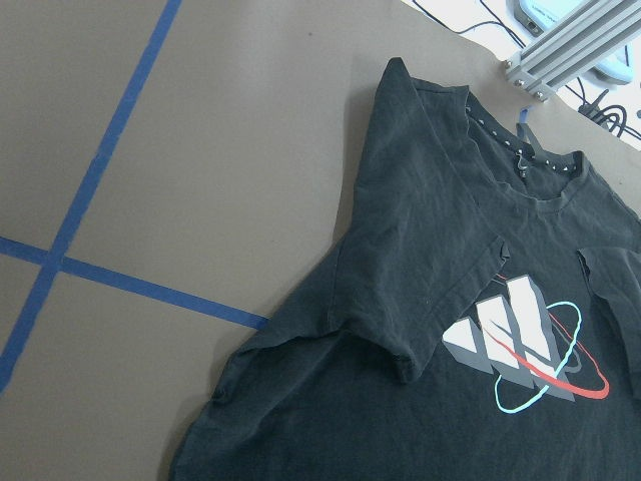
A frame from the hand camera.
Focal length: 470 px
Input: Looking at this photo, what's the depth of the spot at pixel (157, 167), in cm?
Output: 34.2 centimeters from the camera.
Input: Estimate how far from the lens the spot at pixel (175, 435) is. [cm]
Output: Looks like 29.5 centimeters.
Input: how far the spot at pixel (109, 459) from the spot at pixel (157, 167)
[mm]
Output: About 195 millimeters.
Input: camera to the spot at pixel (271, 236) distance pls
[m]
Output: It's about 0.368 meters away.
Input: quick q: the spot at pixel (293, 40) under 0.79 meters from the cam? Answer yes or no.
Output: Yes.
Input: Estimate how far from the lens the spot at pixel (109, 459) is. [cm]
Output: Somewhere near 27.5 centimeters.
